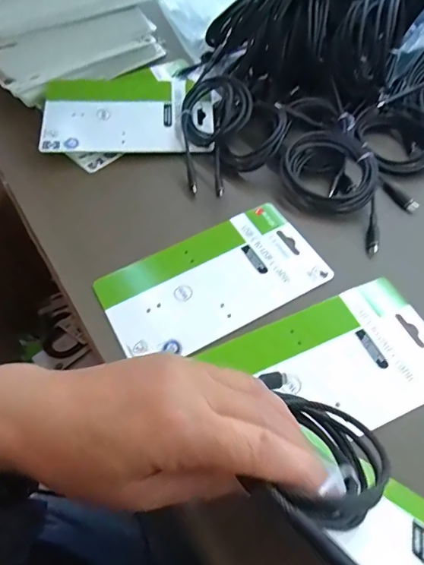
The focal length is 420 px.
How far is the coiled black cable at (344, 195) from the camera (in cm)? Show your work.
Edge pixels: (281, 157), (378, 245)
Real size ~ 12.0 cm
Apparent size = sqrt((378 - 281)**2 + (245 - 157)**2) = 131 px
Distance = focal length * real size / apparent size = 420 * 12.0 / 131 = 38.5 cm
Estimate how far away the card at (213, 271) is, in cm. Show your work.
Edge pixels: (113, 332), (308, 242)
Real size ~ 18.0 cm
Apparent size = sqrt((308 - 113)**2 + (332 - 242)**2) = 215 px
Distance = focal length * real size / apparent size = 420 * 18.0 / 215 = 35.2 cm
